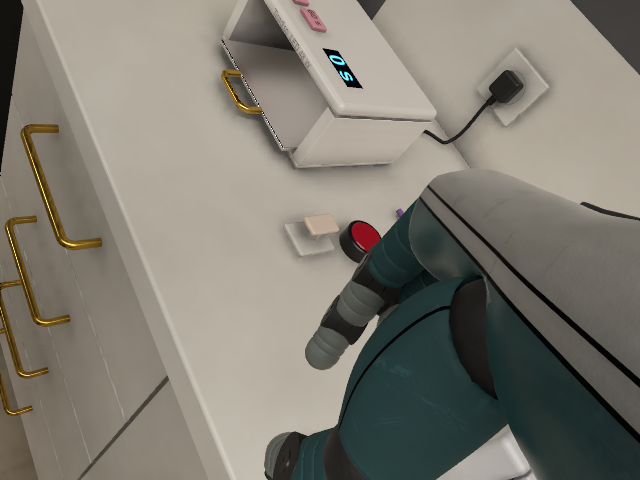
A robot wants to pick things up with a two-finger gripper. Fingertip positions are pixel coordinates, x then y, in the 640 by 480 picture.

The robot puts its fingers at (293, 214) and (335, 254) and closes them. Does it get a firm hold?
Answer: Yes

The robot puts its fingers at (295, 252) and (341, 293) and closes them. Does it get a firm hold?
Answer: No

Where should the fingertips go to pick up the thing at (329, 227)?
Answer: [[301, 219], [320, 254]]

